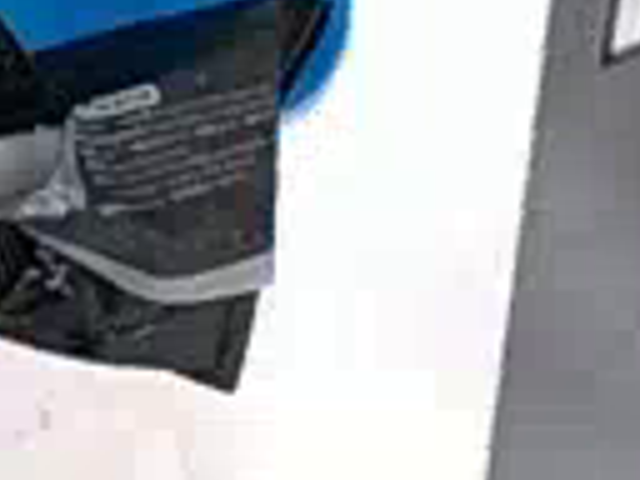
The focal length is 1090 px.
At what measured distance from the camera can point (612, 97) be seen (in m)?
2.02

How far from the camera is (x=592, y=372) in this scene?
102.01 inches

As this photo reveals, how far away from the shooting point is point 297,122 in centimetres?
42.0

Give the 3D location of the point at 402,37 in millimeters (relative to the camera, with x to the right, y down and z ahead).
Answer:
(34, -82, 432)

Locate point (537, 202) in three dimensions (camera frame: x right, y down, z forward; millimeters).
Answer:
(417, -73, 2052)

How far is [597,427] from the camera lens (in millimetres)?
2782

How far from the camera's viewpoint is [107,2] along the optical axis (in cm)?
33.4

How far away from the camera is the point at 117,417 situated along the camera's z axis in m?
0.44

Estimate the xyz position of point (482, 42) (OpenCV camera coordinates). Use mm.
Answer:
(71, -87, 466)

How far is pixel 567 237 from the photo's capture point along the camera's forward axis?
2.19 meters

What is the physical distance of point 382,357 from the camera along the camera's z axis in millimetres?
541

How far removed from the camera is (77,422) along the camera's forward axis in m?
0.43

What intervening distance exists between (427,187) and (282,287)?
0.274 ft

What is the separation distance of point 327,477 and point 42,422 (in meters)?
0.19
